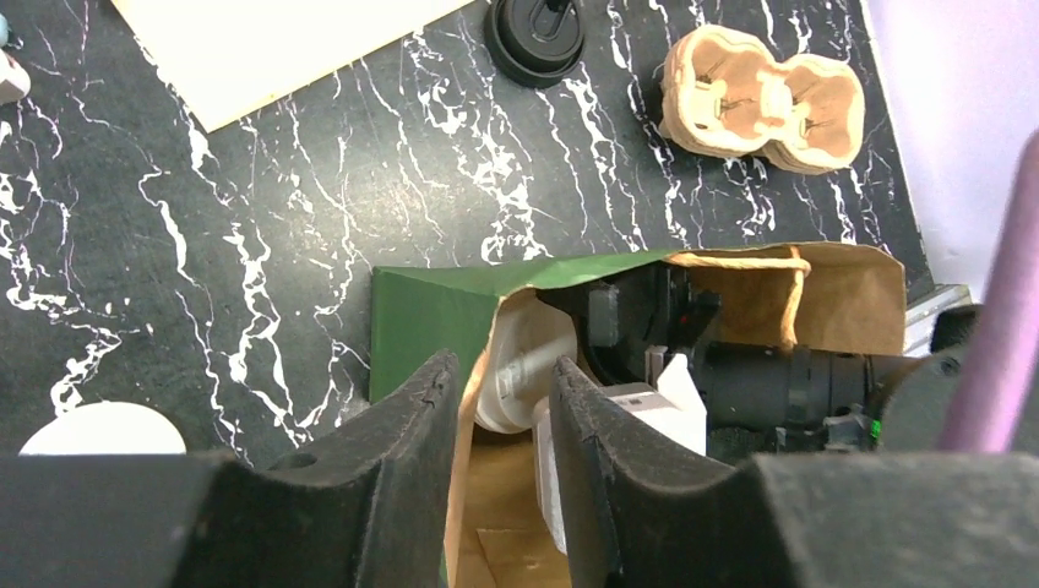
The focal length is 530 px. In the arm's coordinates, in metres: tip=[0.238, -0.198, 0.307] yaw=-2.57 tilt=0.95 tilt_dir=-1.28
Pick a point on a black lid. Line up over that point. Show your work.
Black lid: at (532, 27)
Spot straight below the gripper: (380, 328)
Error right in the picture ≈ 0.122 m
Error up in the picture ≈ 0.250 m
Picture right, in the arm's axes = (cos(yaw), sin(yaw)) = (cos(-2.57), sin(-2.57)) = (-0.841, -0.541)
Picture up, in the arm's axes = (-sin(yaw), cos(yaw)) = (0.541, -0.841)
Move = error right * picture right + error up * picture up = 0.122 * (-0.841, -0.541) + 0.250 * (0.541, -0.841) = (0.033, -0.276) m
Target = tip + move = (0.238, -0.198) + (0.033, -0.276) = (0.271, -0.474) m
Distance to move = sqrt(0.033^2 + (-0.276)^2) = 0.278 m
Lined up already (within 0.02 m)? 0.278 >= 0.02, so no
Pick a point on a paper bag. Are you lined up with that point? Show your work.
Paper bag: at (842, 284)
Spot straight below the gripper: (380, 328)
Error right in the picture ≈ 0.194 m
Error up in the picture ≈ 0.028 m
Picture right, in the arm's axes = (cos(yaw), sin(yaw)) = (cos(-2.57), sin(-2.57)) = (-0.841, -0.541)
Picture up, in the arm's axes = (-sin(yaw), cos(yaw)) = (0.541, -0.841)
Move = error right * picture right + error up * picture up = 0.194 * (-0.841, -0.541) + 0.028 * (0.541, -0.841) = (-0.148, -0.129) m
Target = tip + move = (0.238, -0.198) + (-0.148, -0.129) = (0.090, -0.327) m
Distance to move = sqrt((-0.148)^2 + (-0.129)^2) = 0.196 m
Lined up (within 0.02 m)? 0.196 >= 0.02, so no
